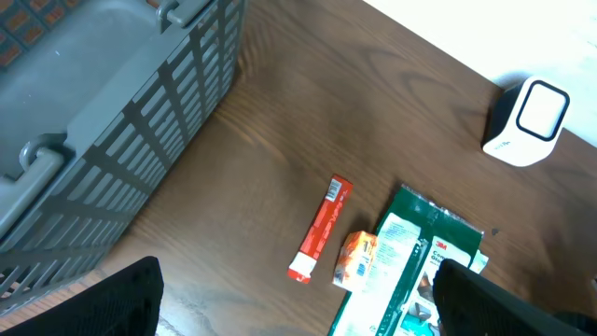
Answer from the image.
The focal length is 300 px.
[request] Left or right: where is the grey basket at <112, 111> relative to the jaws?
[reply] left
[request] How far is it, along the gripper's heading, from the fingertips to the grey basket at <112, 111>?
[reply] about 11.8cm
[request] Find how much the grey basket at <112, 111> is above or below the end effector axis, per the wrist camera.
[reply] 2.0cm up
